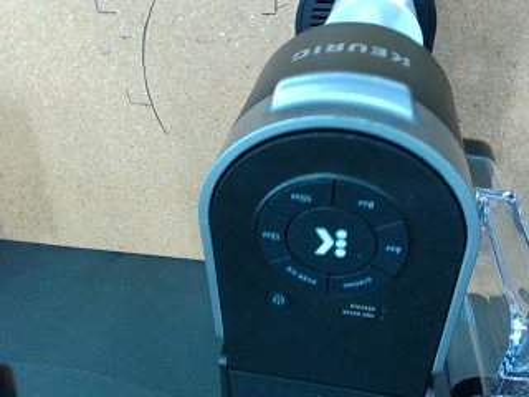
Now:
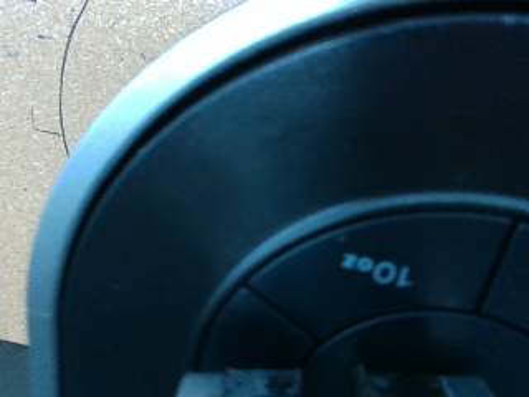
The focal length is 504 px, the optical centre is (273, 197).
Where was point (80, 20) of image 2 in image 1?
[149, 22]
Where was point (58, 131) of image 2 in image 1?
[148, 102]
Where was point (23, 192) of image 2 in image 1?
[131, 148]
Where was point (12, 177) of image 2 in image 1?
[121, 139]
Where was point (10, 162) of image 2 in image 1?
[118, 129]
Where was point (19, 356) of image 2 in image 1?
[147, 262]
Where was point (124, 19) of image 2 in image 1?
[180, 16]
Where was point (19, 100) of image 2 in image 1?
[116, 84]
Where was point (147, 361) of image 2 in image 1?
[237, 236]
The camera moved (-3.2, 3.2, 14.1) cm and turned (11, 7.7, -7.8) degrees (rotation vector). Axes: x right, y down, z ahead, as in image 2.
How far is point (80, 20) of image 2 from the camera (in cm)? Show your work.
In image 1: (149, 22)
Lens distortion: small
With the camera's turn undone = (149, 22) rotated by (-11, -7.7, 7.8) degrees = (101, 101)
Shift in y = 101 - 20 = 81 px
Pixels from centre = 101 - 197 = -96 px
Depth = (focal length * move down - pixels from centre * move ahead) / shift = (504 * 3.2 - (-96) * 14.1) / 81 = (1612.8 - (-1353.6)) / 81 = 2966.4 / 81 = 36.6 cm
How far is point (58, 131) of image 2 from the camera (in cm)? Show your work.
In image 1: (148, 102)
Lens distortion: small
With the camera's turn undone = (148, 102) rotated by (-11, -7.7, 7.8) degrees = (85, 177)
Shift in y = 177 - 131 = 46 px
Pixels from centre = 177 - 197 = -20 px
Depth = (focal length * move down - pixels from centre * move ahead) / shift = (504 * 3.2 - (-20) * 14.1) / 46 = (1612.8 - (-282)) / 46 = 1894.8 / 46 = 41.2 cm
